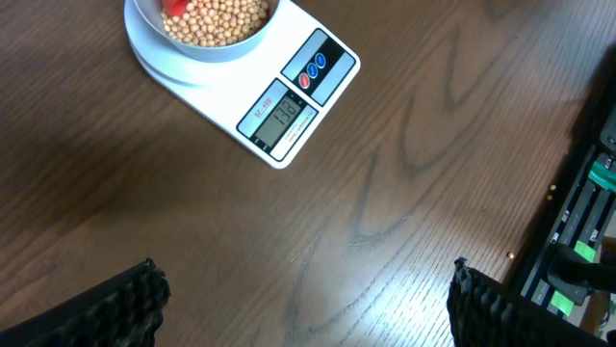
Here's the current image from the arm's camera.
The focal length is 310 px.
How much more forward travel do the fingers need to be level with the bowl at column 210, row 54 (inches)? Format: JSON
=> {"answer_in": 8.0}
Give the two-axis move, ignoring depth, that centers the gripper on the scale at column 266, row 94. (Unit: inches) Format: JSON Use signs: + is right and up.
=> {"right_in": -1.7, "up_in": 0.2}
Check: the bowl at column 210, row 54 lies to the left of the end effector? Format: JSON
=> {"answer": true}
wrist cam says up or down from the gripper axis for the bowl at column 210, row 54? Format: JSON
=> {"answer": "up"}
